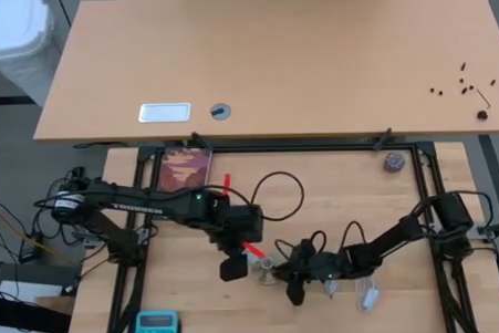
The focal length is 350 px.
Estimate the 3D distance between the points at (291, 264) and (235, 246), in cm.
22.1
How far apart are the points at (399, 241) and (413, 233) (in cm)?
4.0
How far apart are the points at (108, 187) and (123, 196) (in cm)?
3.2
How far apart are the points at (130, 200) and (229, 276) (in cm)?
26.5
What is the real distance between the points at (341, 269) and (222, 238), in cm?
29.2
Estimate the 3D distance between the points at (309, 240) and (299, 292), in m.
0.16
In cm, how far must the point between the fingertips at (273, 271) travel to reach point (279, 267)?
2.0
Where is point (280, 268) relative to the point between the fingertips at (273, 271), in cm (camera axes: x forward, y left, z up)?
0.2, -1.8, 0.9
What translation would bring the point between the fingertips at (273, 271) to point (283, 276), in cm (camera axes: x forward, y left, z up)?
-4.5, -2.8, -0.3
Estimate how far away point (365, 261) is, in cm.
83.4
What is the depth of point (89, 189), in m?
0.65
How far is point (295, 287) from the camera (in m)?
0.87
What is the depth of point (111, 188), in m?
0.65
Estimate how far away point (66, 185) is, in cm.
68.5
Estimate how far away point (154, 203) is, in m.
0.66
